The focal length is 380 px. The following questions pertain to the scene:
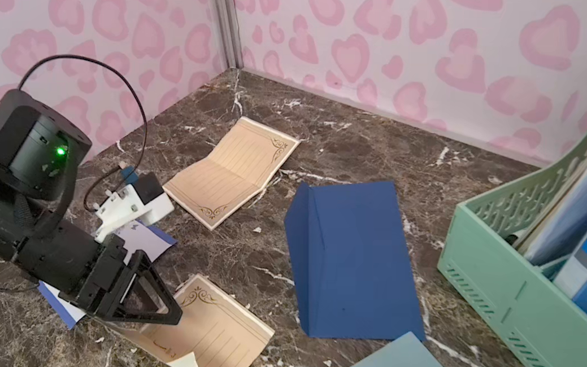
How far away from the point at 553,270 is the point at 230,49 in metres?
0.70

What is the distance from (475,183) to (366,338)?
0.26 m

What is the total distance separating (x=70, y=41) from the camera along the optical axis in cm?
61.7

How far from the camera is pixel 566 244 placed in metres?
0.33

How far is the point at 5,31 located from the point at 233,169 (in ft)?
1.30

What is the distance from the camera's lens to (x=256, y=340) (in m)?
0.38

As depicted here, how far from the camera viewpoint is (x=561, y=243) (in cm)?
32.7

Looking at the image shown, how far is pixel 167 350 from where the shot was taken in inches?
14.89

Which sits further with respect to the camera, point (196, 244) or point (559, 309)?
point (196, 244)

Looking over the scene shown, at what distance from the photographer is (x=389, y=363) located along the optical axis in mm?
362

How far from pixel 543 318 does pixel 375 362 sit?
134mm

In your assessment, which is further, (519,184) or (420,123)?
(420,123)

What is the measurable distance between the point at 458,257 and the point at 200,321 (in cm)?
27.3

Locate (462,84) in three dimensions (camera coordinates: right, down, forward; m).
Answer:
(0.225, -0.121, 0.601)

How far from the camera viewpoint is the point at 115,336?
39.2 centimetres

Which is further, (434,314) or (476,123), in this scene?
(476,123)

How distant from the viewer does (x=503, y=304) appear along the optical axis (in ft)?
1.19

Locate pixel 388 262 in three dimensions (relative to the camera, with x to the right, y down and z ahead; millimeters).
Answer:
(103, 86, 449)

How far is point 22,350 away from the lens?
0.38 meters

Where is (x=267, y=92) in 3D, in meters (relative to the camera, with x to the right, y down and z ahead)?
(-0.056, -0.156, 0.753)

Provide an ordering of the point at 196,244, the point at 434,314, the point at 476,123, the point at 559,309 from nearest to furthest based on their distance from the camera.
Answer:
1. the point at 559,309
2. the point at 434,314
3. the point at 196,244
4. the point at 476,123

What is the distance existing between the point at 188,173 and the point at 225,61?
0.36 meters

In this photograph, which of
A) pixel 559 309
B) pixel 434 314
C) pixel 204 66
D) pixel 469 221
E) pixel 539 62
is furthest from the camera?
pixel 204 66
